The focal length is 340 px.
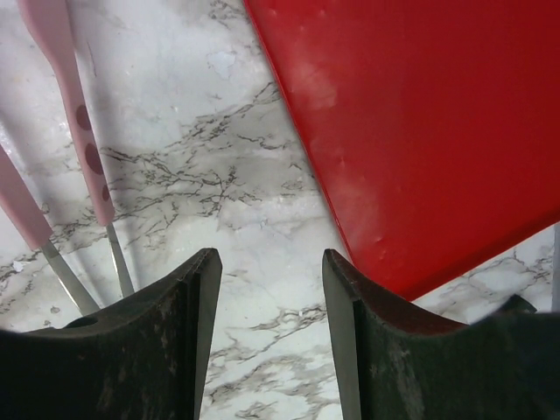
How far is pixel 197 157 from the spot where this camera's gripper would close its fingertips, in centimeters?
9.2

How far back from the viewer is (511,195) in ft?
0.82

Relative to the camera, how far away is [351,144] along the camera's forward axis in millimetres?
218

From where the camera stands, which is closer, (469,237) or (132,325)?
(132,325)

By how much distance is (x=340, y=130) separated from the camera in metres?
0.21

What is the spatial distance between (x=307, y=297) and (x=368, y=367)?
19.0 cm

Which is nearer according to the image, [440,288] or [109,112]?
[109,112]

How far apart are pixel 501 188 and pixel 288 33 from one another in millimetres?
184

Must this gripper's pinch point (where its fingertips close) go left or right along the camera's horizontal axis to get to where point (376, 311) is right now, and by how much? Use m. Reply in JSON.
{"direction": "right", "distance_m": 0.028}

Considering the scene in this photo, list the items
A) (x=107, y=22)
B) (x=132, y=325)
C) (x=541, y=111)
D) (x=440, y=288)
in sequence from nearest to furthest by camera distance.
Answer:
(x=132, y=325) < (x=107, y=22) < (x=541, y=111) < (x=440, y=288)

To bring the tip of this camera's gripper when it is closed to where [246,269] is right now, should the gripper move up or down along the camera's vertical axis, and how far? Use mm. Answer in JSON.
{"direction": "down", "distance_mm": 20}

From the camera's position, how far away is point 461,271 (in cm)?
26.0

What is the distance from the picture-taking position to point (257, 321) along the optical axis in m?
0.26

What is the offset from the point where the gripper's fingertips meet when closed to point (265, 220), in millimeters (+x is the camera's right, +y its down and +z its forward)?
(-6, -14, 81)

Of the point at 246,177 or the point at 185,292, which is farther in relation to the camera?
the point at 246,177

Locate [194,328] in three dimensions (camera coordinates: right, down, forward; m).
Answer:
(-0.027, 0.036, 0.106)

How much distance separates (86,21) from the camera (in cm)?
17.5

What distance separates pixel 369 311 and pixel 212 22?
0.571ft

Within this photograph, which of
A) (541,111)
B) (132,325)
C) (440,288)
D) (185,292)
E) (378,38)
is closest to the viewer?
(132,325)

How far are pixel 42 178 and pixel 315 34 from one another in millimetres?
178

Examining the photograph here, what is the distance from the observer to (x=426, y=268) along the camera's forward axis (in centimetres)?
25.7

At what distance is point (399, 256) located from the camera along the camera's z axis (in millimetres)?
250

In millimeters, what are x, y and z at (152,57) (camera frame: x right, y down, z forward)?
(-71, -85, 186)

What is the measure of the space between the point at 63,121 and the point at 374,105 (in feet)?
0.59

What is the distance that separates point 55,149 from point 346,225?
0.18 meters

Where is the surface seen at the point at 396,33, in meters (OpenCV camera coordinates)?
(0.067, -0.105, 0.199)

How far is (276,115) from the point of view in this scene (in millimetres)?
207
